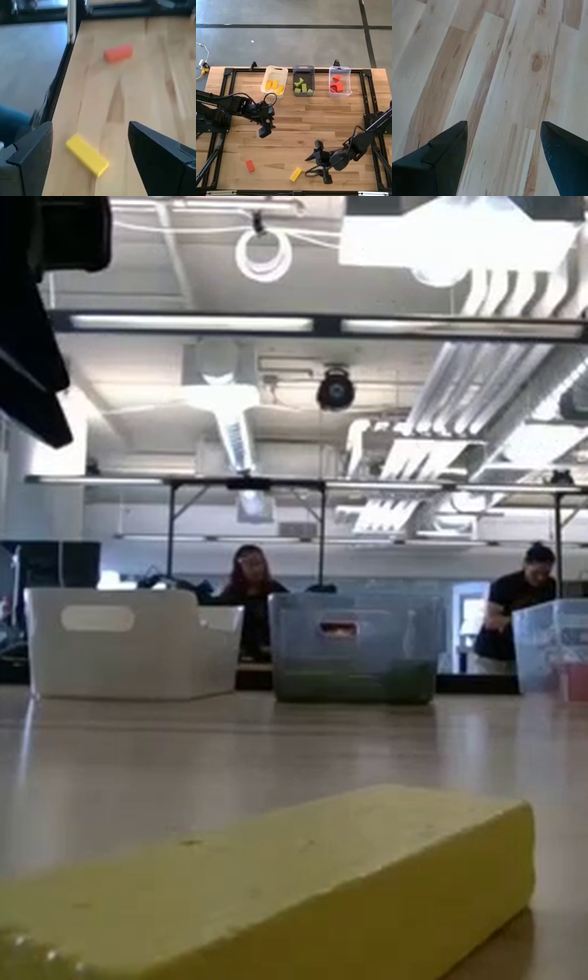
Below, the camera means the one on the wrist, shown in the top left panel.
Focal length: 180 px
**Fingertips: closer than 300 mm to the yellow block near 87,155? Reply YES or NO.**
YES.

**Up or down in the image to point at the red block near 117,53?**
In the picture, up.

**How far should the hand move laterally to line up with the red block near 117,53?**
For the red block near 117,53: 86 mm right.

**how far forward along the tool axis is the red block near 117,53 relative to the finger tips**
328 mm in the pointing direction.

